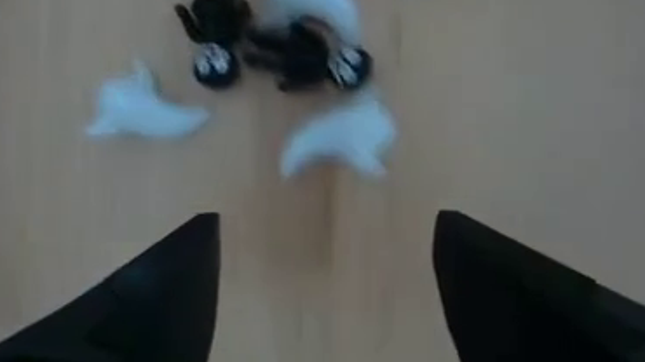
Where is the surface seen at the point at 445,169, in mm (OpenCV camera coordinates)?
(33, -3, 160)

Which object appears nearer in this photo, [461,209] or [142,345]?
[142,345]

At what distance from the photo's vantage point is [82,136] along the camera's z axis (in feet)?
0.532

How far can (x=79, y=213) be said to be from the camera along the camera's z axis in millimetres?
163

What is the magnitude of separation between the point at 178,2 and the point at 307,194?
6.7 cm

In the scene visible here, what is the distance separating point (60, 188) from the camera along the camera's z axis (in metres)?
0.163

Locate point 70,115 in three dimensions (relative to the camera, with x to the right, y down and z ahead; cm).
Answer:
(-7.5, -1.9, 16.2)

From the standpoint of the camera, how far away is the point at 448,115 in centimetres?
15.9

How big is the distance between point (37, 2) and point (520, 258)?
0.151 metres

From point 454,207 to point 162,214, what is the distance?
82 mm

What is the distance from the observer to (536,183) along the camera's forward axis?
159 millimetres

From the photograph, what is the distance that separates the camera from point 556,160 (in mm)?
159

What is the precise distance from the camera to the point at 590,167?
6.24 inches

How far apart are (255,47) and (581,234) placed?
10.1 centimetres

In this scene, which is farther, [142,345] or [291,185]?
[291,185]

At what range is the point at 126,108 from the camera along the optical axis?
0.152 metres

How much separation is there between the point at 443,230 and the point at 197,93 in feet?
0.285

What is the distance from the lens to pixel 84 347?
5.8 centimetres

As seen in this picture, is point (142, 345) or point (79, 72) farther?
point (79, 72)

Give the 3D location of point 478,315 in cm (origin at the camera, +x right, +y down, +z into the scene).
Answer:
(2.4, 2.1, 9.2)

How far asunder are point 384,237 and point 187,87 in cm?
7.0
